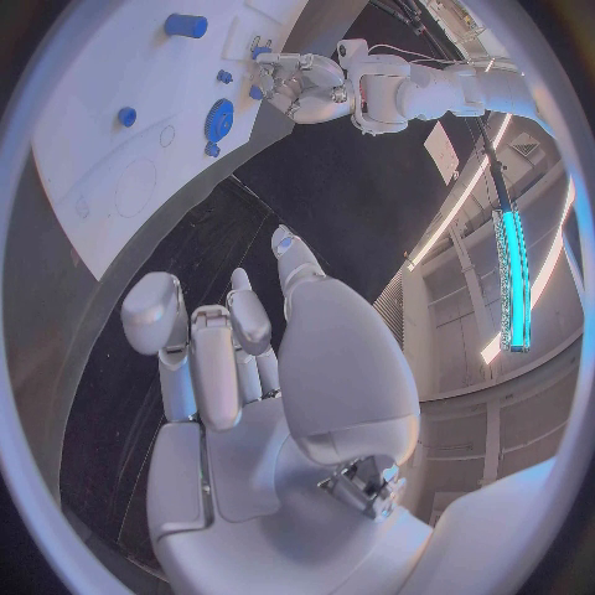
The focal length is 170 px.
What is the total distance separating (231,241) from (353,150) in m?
0.764

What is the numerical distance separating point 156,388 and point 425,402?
87.83 inches

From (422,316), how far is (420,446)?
1340mm

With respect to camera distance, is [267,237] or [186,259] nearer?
[186,259]

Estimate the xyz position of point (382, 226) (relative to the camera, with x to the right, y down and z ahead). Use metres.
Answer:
(0.569, -0.356, 0.924)

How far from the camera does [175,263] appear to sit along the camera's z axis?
622 mm

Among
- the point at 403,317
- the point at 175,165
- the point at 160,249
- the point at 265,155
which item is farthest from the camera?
the point at 403,317

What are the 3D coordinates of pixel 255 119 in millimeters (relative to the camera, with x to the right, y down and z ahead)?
(-84, -334, 303)

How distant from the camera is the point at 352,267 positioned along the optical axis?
3.453 ft

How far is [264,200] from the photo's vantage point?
880mm

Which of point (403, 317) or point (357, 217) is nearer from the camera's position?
point (357, 217)

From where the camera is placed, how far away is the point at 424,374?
1546 millimetres

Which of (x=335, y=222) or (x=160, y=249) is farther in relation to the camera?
(x=335, y=222)

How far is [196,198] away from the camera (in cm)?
29.2

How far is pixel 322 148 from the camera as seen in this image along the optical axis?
2.446ft

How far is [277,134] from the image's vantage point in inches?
19.39

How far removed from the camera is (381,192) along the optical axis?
834 millimetres

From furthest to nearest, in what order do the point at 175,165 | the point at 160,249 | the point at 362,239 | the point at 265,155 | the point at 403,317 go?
the point at 403,317 → the point at 362,239 → the point at 265,155 → the point at 160,249 → the point at 175,165

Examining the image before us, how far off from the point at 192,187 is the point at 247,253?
0.564 m

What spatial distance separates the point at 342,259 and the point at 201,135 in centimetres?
96.4

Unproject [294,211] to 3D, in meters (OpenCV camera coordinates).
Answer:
(0.015, -0.392, 0.908)

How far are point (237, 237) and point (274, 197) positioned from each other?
0.282 m

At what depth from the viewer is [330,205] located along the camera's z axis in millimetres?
886
